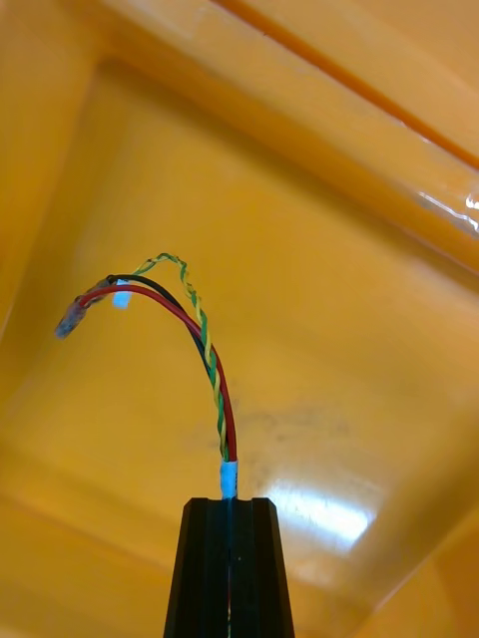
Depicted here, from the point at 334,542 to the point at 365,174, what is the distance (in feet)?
0.776

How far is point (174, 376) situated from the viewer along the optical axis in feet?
0.732

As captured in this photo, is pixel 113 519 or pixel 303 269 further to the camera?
pixel 113 519

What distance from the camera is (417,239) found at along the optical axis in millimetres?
192

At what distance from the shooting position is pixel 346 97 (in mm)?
117

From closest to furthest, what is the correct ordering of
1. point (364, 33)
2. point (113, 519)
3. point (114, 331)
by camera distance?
point (364, 33), point (114, 331), point (113, 519)

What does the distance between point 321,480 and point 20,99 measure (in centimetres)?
24.8

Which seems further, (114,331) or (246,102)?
(114,331)

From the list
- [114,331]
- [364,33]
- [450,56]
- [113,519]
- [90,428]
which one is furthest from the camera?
[113,519]

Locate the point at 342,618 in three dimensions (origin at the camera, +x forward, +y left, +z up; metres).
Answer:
(0.281, -0.081, -0.217)

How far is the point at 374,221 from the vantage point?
191 millimetres

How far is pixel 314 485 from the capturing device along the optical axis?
24.4cm

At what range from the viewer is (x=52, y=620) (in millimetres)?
218

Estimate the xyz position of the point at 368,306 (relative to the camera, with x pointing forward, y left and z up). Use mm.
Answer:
(205, -72, 6)

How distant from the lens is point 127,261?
0.203 m

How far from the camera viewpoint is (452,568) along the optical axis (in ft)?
0.790

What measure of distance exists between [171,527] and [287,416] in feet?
0.377

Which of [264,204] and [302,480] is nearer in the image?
[264,204]

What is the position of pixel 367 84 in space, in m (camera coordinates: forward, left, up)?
(0.115, -0.040, 0.069)

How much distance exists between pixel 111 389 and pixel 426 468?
19.5cm

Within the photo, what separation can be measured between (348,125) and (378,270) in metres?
0.095

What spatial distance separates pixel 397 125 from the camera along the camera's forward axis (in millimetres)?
118

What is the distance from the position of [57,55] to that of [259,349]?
0.159m
